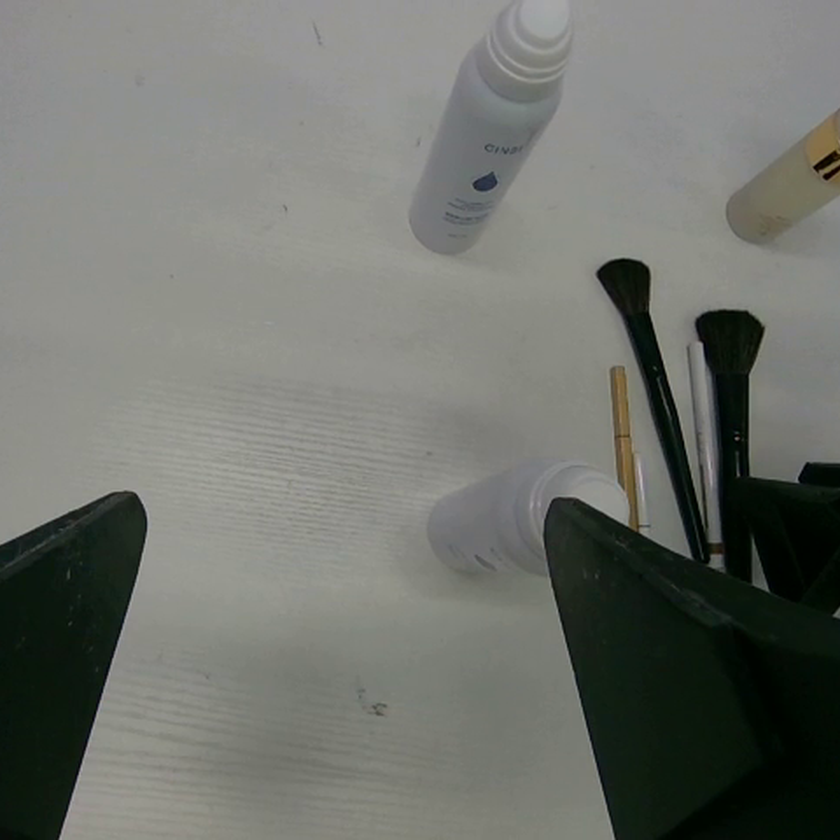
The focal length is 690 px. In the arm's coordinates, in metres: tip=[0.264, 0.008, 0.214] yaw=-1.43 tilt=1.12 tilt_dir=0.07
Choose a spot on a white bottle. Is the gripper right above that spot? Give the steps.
White bottle: at (506, 95)
Going straight down, the gripper lands at: (305, 557)
Gap right in the image ~ 0.066 m
Gap up in the image ~ 0.166 m
Image right, in the arm's axes = (cos(yaw), sin(yaw)) = (cos(-1.43), sin(-1.43)) = (0.140, -0.990)
Image up, in the arm's axes = (-sin(yaw), cos(yaw)) = (0.990, 0.140)
Move = gap right * image right + gap up * image up = 0.066 * (0.140, -0.990) + 0.166 * (0.990, 0.140) = (0.174, -0.042) m
Goal = tip + move = (0.264, 0.008) + (0.174, -0.042) = (0.438, -0.034) m
Distance to move = sqrt(0.174**2 + (-0.042)**2) = 0.179 m
Lined up (within 0.02 m)? 0.179 >= 0.02, so no
